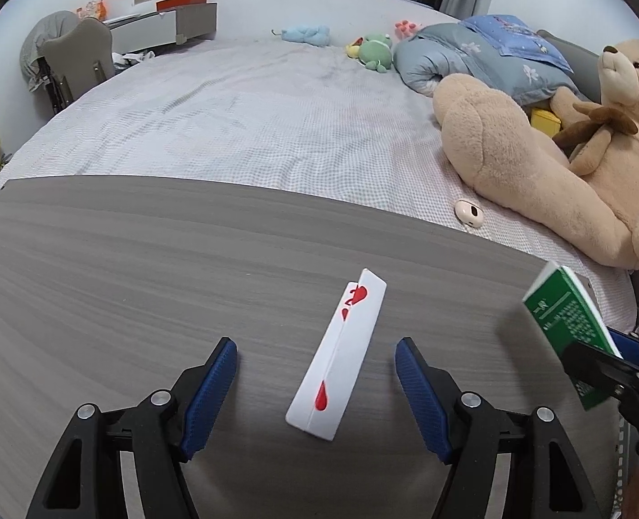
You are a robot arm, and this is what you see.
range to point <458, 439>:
58 mm.
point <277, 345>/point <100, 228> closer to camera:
Point <277, 345>.
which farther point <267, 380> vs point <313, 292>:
Point <313, 292>.
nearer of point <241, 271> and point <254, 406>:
Point <254, 406>.
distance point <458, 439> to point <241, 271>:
132 mm.
